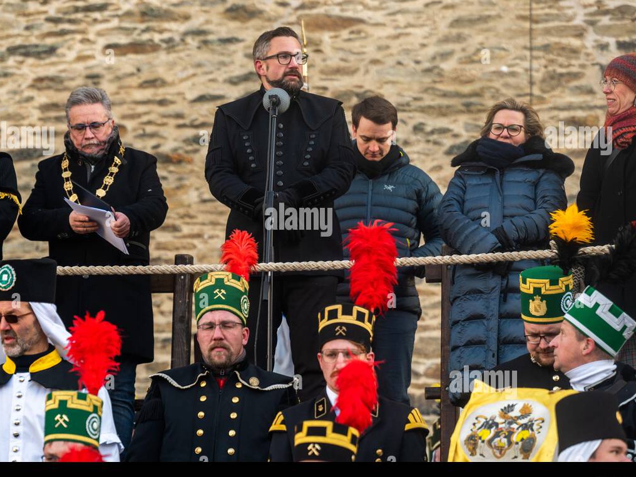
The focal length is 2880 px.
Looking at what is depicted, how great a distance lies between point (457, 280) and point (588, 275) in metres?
1.53

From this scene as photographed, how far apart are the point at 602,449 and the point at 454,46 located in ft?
41.6

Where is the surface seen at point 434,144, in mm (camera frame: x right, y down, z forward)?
(924, -740, 22791)

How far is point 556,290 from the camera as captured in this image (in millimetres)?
13398

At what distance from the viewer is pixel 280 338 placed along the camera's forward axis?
14.7m

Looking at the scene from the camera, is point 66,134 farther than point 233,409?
Yes

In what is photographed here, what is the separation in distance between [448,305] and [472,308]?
0.32 meters

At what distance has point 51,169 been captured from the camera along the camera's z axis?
1555 centimetres

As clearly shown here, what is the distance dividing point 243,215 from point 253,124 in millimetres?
604

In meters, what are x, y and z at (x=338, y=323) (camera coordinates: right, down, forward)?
(0.09, 0.37, 12.55)

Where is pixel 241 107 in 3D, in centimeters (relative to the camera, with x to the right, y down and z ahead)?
(-41, -70, 1540)

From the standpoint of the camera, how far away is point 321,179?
14.8 metres

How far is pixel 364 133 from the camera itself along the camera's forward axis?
53.5 ft

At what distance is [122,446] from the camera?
42.1 ft

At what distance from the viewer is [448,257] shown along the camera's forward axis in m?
14.0

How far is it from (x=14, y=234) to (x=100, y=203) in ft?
27.7

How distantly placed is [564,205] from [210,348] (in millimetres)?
2839

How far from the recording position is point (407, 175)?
16.3 meters

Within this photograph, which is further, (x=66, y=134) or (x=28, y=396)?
(x=66, y=134)

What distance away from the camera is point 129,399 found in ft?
47.4

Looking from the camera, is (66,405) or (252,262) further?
(252,262)
